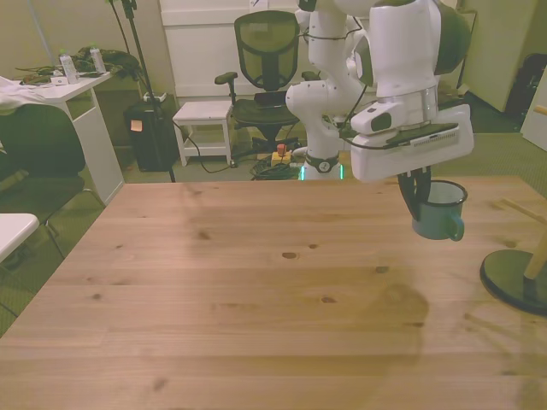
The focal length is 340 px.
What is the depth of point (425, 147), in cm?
53.7
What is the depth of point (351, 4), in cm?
67.6
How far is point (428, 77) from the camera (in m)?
0.479
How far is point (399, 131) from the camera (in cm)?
52.3
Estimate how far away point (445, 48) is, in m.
0.528
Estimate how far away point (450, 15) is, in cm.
52.5
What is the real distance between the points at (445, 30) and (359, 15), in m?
0.235
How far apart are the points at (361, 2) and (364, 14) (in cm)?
2.9
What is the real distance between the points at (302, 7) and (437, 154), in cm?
54.5
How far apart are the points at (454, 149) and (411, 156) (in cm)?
7.2
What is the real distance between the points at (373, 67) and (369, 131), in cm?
9.8
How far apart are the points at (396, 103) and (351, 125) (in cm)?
7.9
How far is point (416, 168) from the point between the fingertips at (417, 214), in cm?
9.0
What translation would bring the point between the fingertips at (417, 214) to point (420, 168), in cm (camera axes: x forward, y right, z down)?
-4.4, -1.4, -7.8
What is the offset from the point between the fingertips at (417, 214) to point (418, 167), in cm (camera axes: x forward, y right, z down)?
-4.4, -1.7, -7.9
